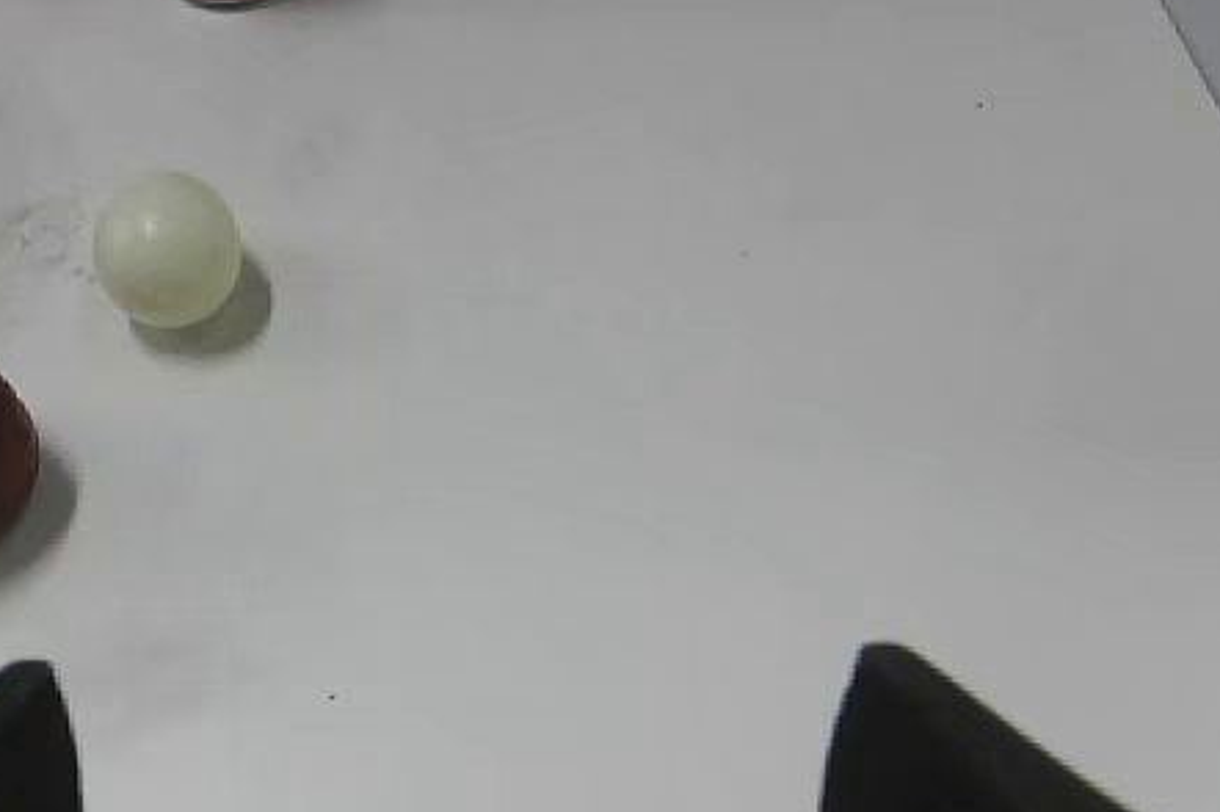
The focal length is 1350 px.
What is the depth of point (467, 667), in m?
0.36
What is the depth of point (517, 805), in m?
0.34
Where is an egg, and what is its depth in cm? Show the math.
Pixel: (169, 249)
Edge pixels: (133, 181), (203, 321)
Span in the image = √((203 - 133)² + (321 - 181)²) = 157 px
Real span ≈ 4.7 cm
Depth = focal length × real span / span in the image = 1350 × 4.7 / 157 = 40.4 cm
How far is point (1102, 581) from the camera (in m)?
0.37
